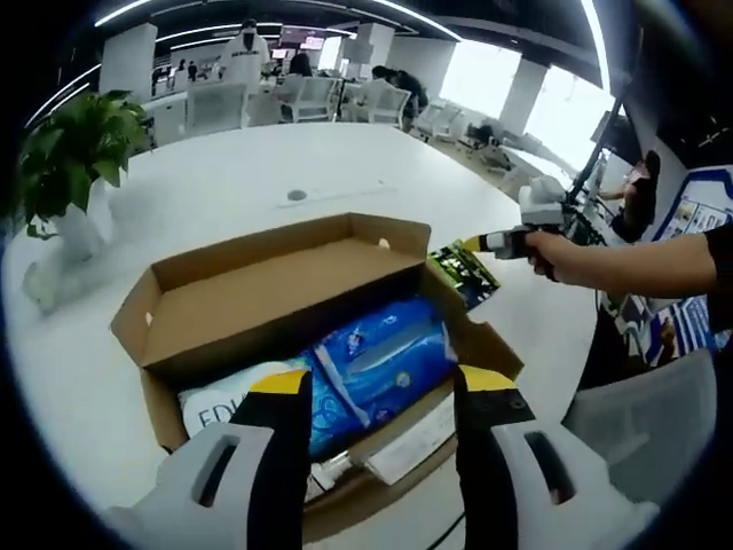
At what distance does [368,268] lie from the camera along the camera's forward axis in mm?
245

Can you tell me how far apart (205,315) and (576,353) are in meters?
0.553

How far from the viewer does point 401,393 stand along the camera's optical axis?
19.3cm

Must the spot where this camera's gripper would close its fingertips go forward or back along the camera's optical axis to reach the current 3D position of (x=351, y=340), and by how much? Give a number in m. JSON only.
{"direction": "forward", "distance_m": 0.083}

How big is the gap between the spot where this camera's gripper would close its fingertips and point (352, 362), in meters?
0.076

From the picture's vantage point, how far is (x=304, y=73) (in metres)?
1.941

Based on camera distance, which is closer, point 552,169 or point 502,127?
point 552,169

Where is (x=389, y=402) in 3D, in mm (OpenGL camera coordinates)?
(10, -119, -189)

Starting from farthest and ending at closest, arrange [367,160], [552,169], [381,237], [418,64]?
[418,64], [552,169], [367,160], [381,237]

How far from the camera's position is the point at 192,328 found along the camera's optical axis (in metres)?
0.153

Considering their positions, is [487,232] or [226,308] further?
[487,232]

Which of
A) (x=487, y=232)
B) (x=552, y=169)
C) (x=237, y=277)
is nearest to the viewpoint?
(x=237, y=277)

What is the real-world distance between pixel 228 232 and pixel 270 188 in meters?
0.153

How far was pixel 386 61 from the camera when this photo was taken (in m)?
4.826

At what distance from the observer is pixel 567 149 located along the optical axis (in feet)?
10.041

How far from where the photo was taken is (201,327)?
154mm

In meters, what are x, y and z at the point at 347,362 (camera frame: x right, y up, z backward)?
(-0.026, -0.080, -0.191)

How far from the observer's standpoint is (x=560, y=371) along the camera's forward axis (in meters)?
0.285

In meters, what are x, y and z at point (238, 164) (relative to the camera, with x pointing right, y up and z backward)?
(-0.350, 0.255, -0.500)

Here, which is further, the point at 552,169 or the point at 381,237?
the point at 552,169

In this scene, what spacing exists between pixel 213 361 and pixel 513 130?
5.269 meters

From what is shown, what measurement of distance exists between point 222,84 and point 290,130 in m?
0.989

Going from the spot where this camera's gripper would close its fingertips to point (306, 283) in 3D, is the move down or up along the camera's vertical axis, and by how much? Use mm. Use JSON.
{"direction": "up", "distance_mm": 34}

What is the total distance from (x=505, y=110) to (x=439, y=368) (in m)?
5.292

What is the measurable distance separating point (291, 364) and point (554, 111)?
528.1 centimetres

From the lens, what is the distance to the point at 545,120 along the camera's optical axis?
3.165 metres

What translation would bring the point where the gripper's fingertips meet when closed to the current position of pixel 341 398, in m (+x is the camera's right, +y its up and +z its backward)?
(-0.026, -0.055, -0.049)
